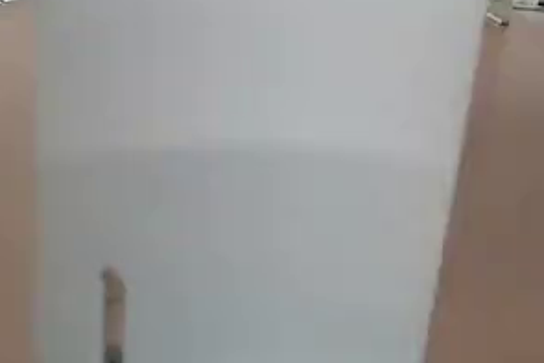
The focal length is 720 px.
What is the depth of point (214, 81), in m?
0.08
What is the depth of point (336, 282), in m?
0.09
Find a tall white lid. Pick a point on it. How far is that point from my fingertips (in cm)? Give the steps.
Where the fingertips would meet: pixel (245, 358), depth ≈ 15.6 cm
Tall white lid: pixel (262, 43), depth ≈ 8.2 cm
Forward = object depth - fingertip depth = 8.2 - 15.6 = -7.4 cm
Right of the fingertips ≈ 0.6 cm
Down from the fingertips ≈ -6.0 cm
Straight-line distance = sqrt(forward^2 + right^2 + down^2) = sqrt((-7.4)^2 + 0.6^2 + (-6.0)^2) = 9.5 cm
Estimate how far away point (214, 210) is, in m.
0.09
